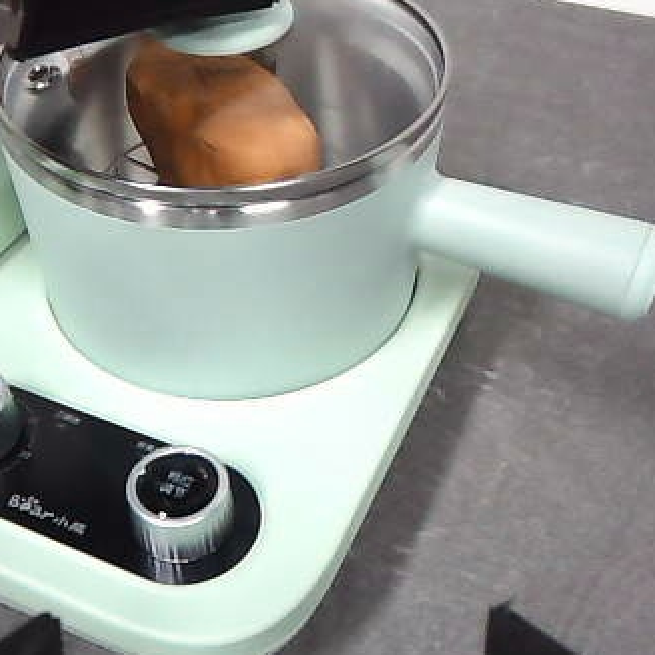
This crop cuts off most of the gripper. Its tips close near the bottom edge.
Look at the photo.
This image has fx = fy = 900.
| forward gripper travel left to the orange-brown potato at x=223, y=127 (m) | 0.223 |
| gripper-frame in-plane fingertip move to the steamer at x=213, y=279 (m; positive means right and up) | (-0.018, 0.010) |
| vertical end effector jog to the orange-brown potato at x=223, y=127 in wrist frame (m; use signs: + is up) | 0.055 |
| forward gripper travel left to the steamer at x=213, y=279 (m) | 0.184 |
| the orange-brown potato at x=223, y=127 left or right of hand | left |
